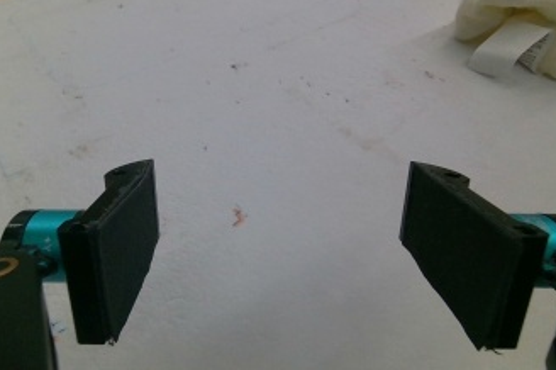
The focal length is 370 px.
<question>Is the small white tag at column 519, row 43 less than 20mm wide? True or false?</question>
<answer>False.</answer>
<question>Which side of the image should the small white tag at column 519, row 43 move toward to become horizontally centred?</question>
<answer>Left.</answer>
